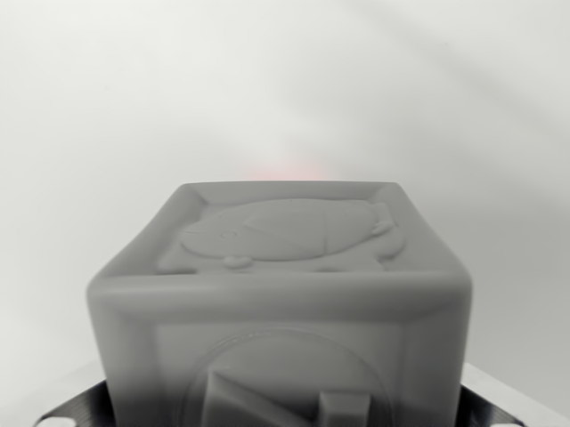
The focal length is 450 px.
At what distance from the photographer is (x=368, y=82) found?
0.236 m

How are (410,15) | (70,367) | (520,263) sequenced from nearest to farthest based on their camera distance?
(410,15) → (520,263) → (70,367)

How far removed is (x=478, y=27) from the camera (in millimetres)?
229

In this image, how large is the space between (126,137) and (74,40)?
5.3 centimetres

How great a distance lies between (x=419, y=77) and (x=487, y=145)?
53mm

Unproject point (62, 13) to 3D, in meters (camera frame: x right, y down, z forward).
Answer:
(-0.115, -0.101, 0.227)

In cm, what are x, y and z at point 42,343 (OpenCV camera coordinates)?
(-15.4, 7.9, 28.0)

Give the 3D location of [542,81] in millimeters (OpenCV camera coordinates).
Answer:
(130, -69, 236)

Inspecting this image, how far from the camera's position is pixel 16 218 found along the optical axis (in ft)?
0.843

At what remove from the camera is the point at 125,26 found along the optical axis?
228 mm

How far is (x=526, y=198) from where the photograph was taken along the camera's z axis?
0.253 metres

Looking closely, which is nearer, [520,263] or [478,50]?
[478,50]

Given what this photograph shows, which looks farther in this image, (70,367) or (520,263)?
(70,367)

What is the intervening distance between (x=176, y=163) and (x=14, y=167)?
89mm

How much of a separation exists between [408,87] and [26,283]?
0.245 m

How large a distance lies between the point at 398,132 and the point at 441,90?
1.18 inches

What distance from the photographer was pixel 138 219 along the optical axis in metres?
0.257

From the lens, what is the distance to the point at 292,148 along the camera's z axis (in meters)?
0.245

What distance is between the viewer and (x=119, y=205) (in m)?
0.255

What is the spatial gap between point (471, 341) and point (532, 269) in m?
0.056

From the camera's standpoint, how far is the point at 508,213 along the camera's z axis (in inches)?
10.06

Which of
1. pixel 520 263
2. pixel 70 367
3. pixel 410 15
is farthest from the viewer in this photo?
pixel 70 367

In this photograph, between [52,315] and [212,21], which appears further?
[52,315]
